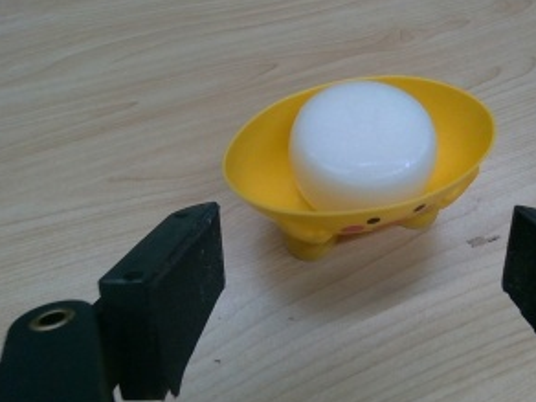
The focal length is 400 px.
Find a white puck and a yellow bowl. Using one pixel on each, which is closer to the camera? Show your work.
White puck: pixel (362, 142), depth ≈ 16.8 cm
Yellow bowl: pixel (252, 166), depth ≈ 18.8 cm
Compare the depths: 16.8 < 18.8
Answer: white puck
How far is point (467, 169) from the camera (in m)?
0.182
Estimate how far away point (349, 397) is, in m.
0.175
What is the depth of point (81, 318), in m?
0.062
